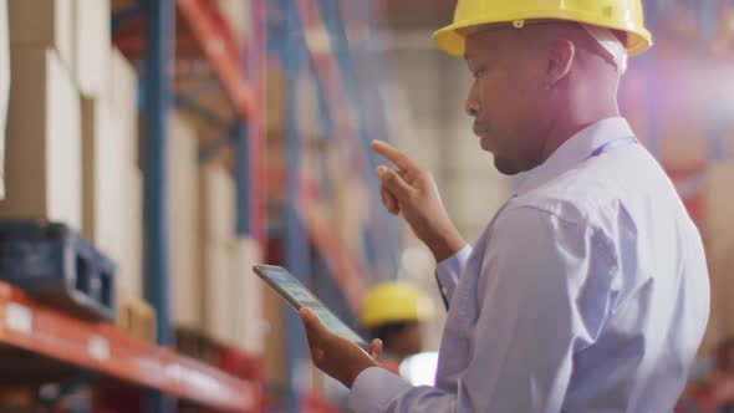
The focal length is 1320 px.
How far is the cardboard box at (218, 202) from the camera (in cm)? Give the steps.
Opposite edges: (219, 164), (220, 240)
Physical size ≈ 37.4 cm
Apparent size = √((220 - 219)² + (240 - 164)²) = 76 px
Distance = focal length × physical size / apparent size = 1320 × 37.4 / 76 = 649.6 cm
